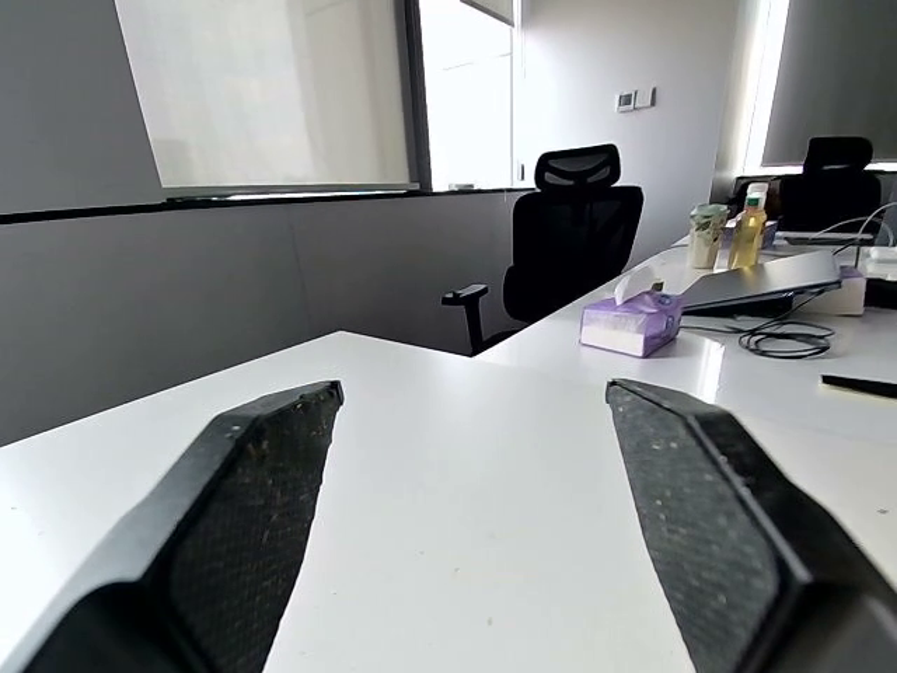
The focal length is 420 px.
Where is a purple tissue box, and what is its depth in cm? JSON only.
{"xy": [634, 328], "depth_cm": 55.4}
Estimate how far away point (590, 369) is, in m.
0.53
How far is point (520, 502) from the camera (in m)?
0.31
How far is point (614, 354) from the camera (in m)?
0.58
